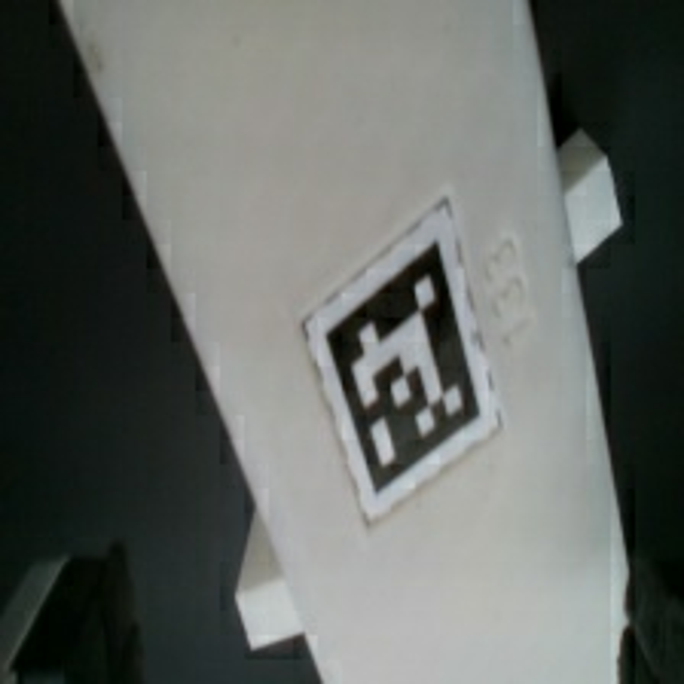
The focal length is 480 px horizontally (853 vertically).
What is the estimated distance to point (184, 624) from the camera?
329 millimetres

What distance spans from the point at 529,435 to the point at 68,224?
253mm

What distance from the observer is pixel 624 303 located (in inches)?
10.13

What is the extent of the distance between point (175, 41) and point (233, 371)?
0.030m

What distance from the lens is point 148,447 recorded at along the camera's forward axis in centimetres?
29.3

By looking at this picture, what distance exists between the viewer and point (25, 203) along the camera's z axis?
255mm

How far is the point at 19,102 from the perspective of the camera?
24.1 centimetres

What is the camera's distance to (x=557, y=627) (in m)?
0.094

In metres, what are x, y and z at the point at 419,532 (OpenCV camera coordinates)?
(0.013, 0.020, 0.089)

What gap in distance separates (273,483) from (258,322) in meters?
0.018

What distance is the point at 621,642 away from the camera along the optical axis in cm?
9.3

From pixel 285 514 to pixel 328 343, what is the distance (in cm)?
2.1

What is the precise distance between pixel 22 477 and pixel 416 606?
0.300m

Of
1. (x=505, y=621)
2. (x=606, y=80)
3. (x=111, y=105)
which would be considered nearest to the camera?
(x=111, y=105)

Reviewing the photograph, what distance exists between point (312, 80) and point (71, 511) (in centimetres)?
30.3

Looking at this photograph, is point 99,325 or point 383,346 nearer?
point 383,346

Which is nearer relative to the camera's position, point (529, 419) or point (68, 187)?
point (529, 419)

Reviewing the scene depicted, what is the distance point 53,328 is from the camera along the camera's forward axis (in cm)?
27.4

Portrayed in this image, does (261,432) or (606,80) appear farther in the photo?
(606,80)

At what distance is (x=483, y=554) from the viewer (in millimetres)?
91

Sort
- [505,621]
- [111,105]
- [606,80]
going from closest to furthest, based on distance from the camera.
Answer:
[111,105]
[505,621]
[606,80]

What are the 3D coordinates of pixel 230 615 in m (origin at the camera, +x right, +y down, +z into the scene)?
(-0.078, 0.105, 0.325)

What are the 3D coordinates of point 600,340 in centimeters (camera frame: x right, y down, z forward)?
(13.7, 0.1, 26.3)
